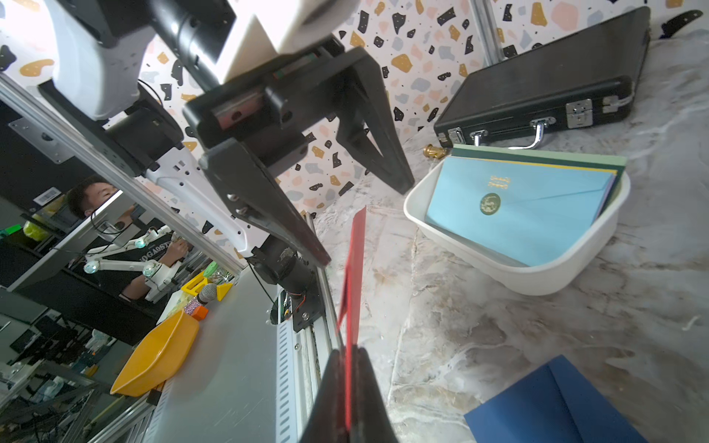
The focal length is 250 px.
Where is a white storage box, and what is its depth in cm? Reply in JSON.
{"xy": [530, 280], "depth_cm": 24.8}
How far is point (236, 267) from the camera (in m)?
0.83
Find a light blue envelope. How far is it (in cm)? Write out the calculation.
Location: (520, 208)
Endpoints: (513, 258), (523, 162)
Size in pixels = √((523 - 513)² + (258 - 162)²) = 97 px
True size ≈ 11.4 cm
Distance = focal length × true size / size in pixels = 250 × 11.4 / 97 = 29.4 cm
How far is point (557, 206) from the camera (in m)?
0.27
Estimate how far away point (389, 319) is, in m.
0.37
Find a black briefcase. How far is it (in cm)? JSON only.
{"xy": [567, 85], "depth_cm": 37.2}
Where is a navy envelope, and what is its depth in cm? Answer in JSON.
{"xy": [552, 408], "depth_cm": 21.4}
